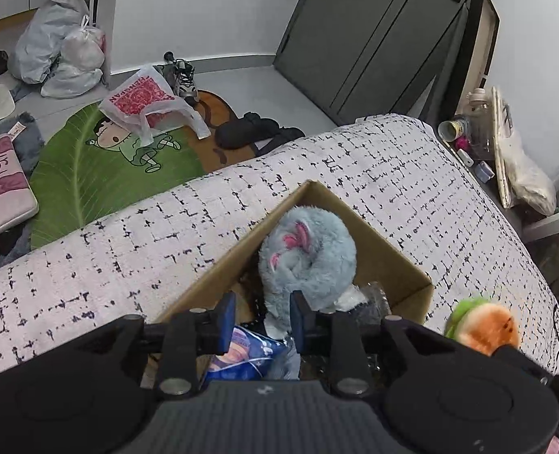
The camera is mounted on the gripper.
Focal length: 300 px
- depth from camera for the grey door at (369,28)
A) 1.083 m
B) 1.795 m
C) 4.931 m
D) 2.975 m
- A
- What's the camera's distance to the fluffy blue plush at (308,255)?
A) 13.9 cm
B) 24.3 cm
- B
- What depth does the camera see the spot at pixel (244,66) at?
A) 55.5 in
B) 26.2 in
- A
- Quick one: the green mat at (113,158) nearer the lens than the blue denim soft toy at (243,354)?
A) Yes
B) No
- B
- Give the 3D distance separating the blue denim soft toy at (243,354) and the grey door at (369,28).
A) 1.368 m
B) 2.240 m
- A
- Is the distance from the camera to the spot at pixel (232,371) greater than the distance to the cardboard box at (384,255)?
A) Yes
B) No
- B
